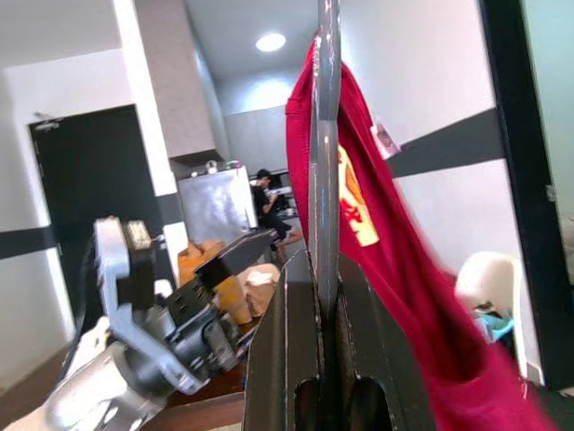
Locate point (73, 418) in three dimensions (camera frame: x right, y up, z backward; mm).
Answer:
(-137, -131, -243)

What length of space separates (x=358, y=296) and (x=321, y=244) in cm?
1.3

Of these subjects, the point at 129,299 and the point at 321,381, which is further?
the point at 129,299

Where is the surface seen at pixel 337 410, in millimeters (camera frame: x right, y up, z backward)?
(9, -36, -71)

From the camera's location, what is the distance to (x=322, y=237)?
80 millimetres

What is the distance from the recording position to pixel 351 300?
0.251 feet

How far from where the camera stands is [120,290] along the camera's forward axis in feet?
0.758

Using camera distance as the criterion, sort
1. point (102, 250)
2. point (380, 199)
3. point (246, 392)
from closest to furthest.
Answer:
point (246, 392), point (380, 199), point (102, 250)

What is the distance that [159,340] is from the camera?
240 mm

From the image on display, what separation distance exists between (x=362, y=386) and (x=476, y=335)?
9.7 centimetres

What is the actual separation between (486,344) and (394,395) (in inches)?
3.81

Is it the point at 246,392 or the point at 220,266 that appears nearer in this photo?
the point at 246,392

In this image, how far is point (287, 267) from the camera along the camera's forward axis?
8.9 cm

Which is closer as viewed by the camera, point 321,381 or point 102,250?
point 321,381

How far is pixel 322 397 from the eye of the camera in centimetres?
7.1

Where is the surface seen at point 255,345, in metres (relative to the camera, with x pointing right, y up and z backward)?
(-0.006, -0.025, -0.071)

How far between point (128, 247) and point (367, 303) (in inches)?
7.76

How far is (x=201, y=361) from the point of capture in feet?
0.806

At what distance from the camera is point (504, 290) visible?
91.5 cm

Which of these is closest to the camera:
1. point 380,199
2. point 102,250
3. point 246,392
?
point 246,392

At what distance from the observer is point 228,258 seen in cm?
29.6

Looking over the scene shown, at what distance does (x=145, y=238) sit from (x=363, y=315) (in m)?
0.223

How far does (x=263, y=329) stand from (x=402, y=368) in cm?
2.6
